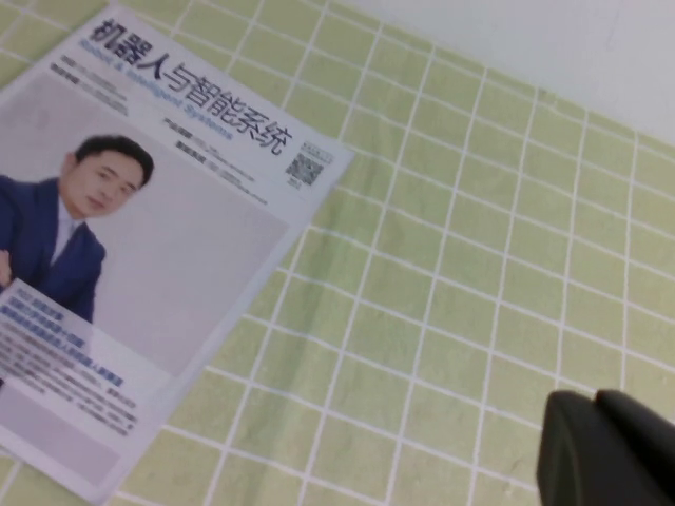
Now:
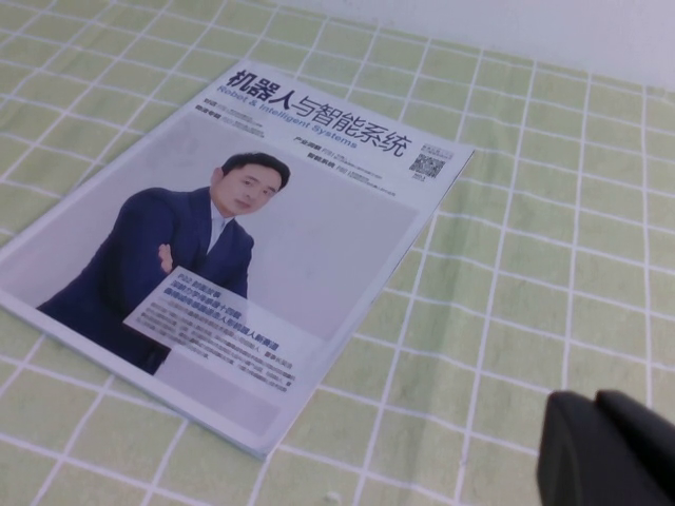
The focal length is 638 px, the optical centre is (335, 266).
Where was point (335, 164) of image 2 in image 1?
[206, 159]
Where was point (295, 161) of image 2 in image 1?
[161, 151]
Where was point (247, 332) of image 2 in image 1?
[89, 364]
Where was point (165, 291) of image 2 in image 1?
[1, 310]
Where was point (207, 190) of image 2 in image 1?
[55, 182]
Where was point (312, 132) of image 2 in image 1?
[184, 113]
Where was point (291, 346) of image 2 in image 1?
[136, 382]
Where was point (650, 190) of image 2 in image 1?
[517, 215]
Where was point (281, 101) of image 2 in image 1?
[151, 68]
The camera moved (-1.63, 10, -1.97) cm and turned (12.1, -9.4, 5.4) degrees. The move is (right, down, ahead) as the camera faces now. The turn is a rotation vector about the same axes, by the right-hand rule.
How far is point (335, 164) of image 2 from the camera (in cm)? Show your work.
In image 1: (206, 159)
Lens distortion: small
Corrected for the turn = (206, 159) rotated by (-12.1, 9.4, -5.4) degrees = (311, 303)
Disparity in y = 303 - 164 = 139 px
Pixels from centre = 303 - 266 = 37 px
Depth = (focal length * move down - pixels from centre * move ahead) / disparity = (638 * 10 - 37 * (-1.97)) / 139 = (6380 - (-72.89)) / 139 = 6452.89 / 139 = 46.4 cm
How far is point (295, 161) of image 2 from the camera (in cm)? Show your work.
In image 1: (161, 151)
Lens distortion: small
Corrected for the turn = (161, 151) rotated by (-12.1, 9.4, -5.4) degrees = (268, 300)
Disparity in y = 300 - 161 = 139 px
Pixels from centre = 300 - 266 = 34 px
Depth = (focal length * move down - pixels from centre * move ahead) / disparity = (638 * 10 - 34 * (-1.97)) / 139 = (6380 - (-66.98)) / 139 = 6446.98 / 139 = 46.4 cm
